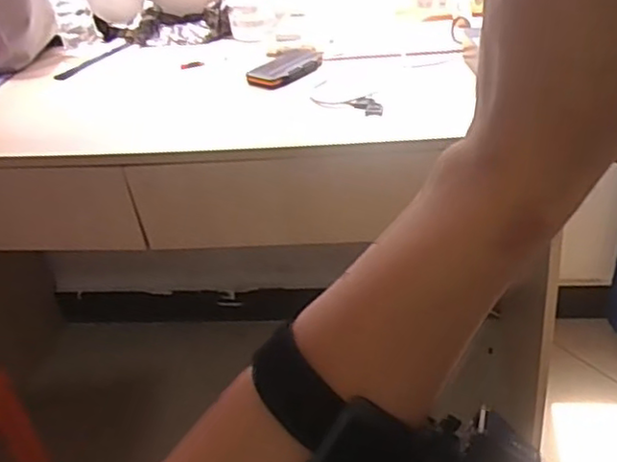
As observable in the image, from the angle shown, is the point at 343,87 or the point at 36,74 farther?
the point at 36,74

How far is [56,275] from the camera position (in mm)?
1774

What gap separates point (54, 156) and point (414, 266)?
838 mm

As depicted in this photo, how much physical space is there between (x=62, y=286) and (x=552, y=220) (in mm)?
1743

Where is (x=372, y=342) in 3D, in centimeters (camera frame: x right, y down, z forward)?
(2.3, 3.9, 22.9)

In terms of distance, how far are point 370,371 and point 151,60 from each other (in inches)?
42.80

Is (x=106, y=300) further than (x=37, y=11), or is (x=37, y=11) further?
(x=106, y=300)

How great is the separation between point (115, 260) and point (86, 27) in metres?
0.73

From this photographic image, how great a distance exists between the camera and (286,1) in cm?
127.0

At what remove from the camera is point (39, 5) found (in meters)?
1.24

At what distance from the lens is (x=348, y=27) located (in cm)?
118.9

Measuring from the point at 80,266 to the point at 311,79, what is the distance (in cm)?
102.4

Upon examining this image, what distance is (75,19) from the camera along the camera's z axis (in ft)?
4.26

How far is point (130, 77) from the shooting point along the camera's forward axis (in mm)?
1154

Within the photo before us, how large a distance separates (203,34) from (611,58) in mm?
1176

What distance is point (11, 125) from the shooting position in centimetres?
104.3

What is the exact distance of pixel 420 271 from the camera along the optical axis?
226 millimetres

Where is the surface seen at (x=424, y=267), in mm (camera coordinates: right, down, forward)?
(41, 13, 226)

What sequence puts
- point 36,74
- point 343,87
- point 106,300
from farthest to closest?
1. point 106,300
2. point 36,74
3. point 343,87

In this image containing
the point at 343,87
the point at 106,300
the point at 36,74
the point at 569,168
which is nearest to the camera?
the point at 569,168

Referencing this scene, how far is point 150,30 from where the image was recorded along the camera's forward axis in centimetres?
131.0

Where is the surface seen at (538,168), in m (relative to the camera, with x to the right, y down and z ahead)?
(0.076, -0.021, 0.212)

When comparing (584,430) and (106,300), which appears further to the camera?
(106,300)
